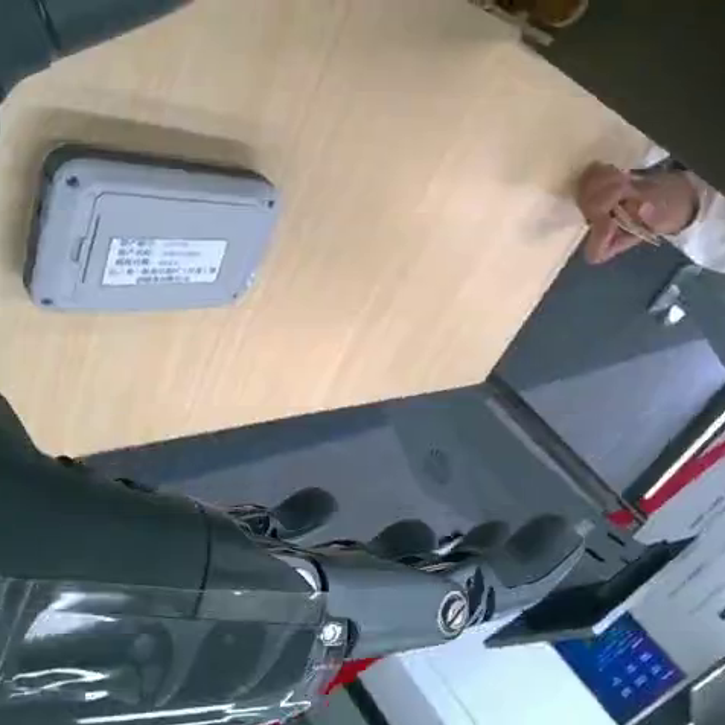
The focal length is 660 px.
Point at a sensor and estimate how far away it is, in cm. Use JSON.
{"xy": [150, 227], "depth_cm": 33.4}
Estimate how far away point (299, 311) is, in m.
0.500
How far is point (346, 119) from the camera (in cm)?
39.8
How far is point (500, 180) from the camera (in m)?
0.549
